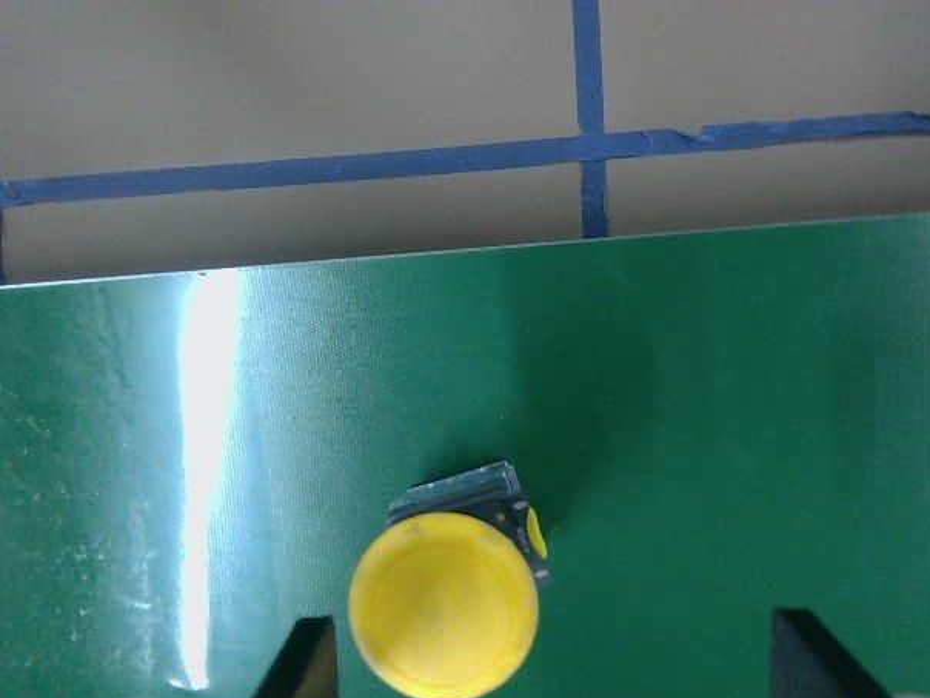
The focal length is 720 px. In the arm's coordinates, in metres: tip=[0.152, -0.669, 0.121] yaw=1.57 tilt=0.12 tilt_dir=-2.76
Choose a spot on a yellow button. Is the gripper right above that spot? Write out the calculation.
Yellow button: at (442, 593)
Going straight down, the gripper lands at: (545, 580)
Offset right in the picture ~ -0.024 m
Offset up in the picture ~ 0.008 m
Picture right, in the arm's axes = (cos(yaw), sin(yaw)) = (cos(1.57), sin(1.57)) = (0.001, 1.000)
Picture up, in the arm's axes = (-sin(yaw), cos(yaw)) = (-1.000, 0.001)
Move = offset right * picture right + offset up * picture up = -0.024 * (0.001, 1.000) + 0.008 * (-1.000, 0.001) = (-0.008, -0.024) m
Goal = tip + move = (0.152, -0.669) + (-0.008, -0.024) = (0.144, -0.693) m
Length of the move = sqrt((-0.008)**2 + (-0.024)**2) = 0.025 m
Lined up (within 0.02 m)? 0.025 >= 0.02, so no
